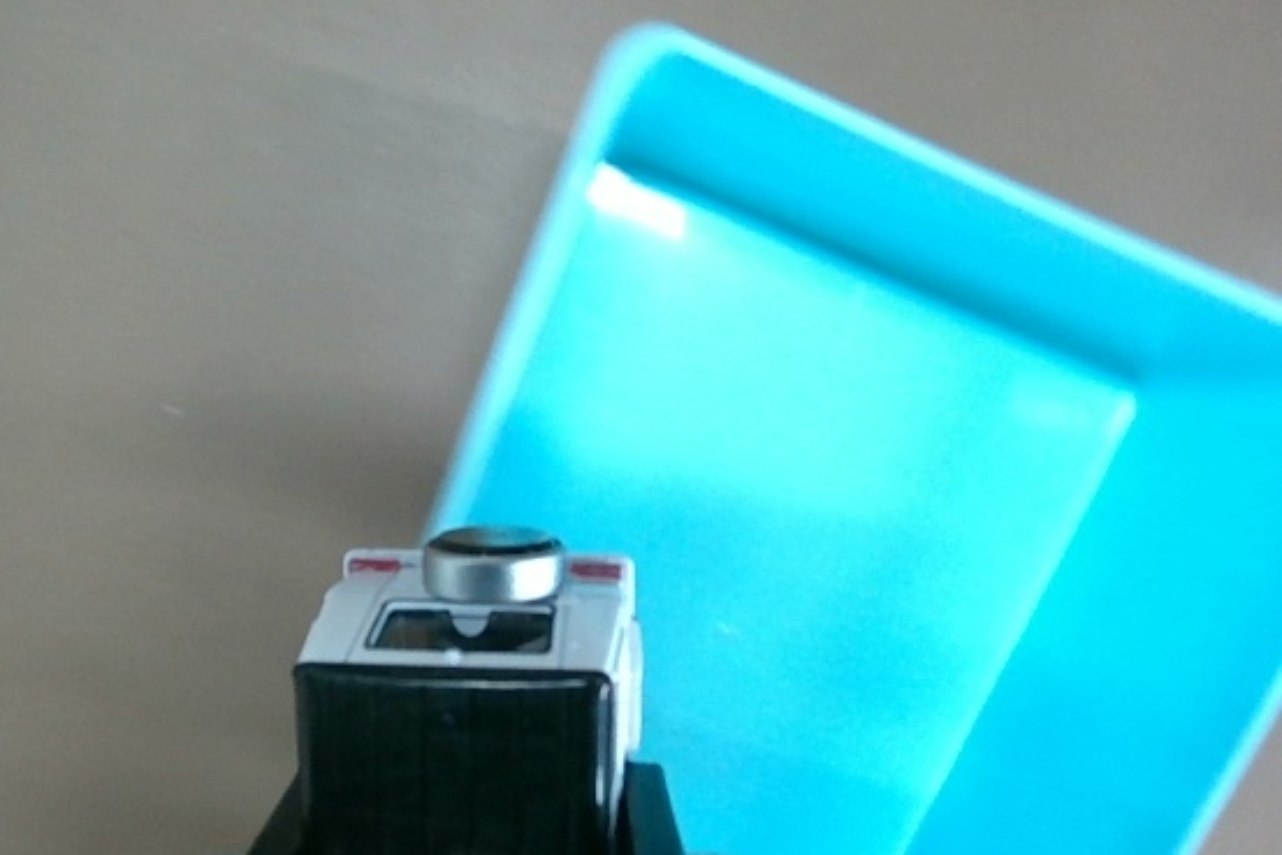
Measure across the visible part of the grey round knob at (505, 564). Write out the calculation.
True span ~ 2.2 cm
Opposite edges: (423, 564), (562, 564)
Apparent span = 562 - 423 = 139 px
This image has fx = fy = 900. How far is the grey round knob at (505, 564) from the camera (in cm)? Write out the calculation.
Distance = focal length * true span / apparent span = 900 * 2.2 / 139 = 14.2 cm
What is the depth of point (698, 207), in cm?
31.3
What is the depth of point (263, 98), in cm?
30.2
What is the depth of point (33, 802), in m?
0.35
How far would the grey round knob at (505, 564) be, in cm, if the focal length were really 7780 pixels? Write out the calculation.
Distance = focal length * true span / apparent span = 7780 * 2.2 / 139 = 123.1 cm
